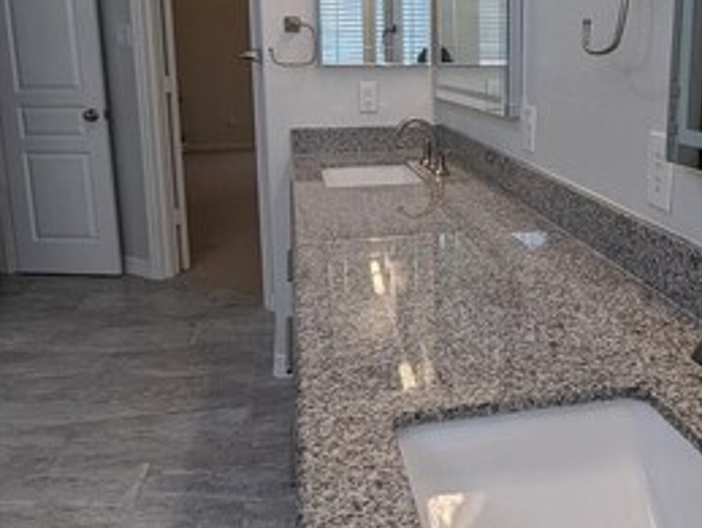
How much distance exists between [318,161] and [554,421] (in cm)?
199

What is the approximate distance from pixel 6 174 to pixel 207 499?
266cm

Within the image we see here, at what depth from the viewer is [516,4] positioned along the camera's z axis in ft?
5.23

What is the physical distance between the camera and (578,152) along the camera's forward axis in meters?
1.34

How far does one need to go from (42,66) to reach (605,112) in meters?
3.33

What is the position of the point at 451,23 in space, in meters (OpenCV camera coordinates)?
(0.37, -0.87, 2.24)

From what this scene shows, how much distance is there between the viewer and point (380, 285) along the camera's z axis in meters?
1.18

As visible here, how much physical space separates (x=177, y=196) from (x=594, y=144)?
9.93 ft

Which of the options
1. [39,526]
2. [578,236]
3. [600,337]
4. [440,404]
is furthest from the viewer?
[39,526]

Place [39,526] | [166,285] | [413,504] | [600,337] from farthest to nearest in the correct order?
[166,285], [39,526], [600,337], [413,504]

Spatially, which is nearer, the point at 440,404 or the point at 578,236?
the point at 440,404

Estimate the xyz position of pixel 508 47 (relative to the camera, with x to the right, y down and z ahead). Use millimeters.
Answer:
(423, -580, 1647)

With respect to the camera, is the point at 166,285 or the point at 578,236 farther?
the point at 166,285

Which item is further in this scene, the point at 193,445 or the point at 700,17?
the point at 193,445

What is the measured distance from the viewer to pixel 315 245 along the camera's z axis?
1454mm

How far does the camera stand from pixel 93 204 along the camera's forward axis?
3.89 metres

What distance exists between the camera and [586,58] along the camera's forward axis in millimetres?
1255

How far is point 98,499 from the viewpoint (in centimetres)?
209

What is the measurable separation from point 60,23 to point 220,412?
232 centimetres

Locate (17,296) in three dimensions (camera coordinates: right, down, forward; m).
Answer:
(-1.65, 0.11, 3.77)

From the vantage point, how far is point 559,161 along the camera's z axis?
1.44 metres

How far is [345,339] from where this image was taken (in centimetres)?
96

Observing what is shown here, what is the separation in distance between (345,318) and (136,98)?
297 cm
